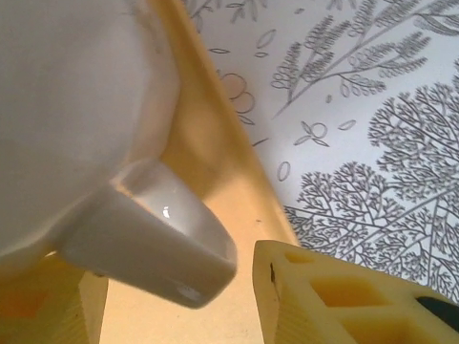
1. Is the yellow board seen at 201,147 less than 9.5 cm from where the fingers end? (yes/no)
yes
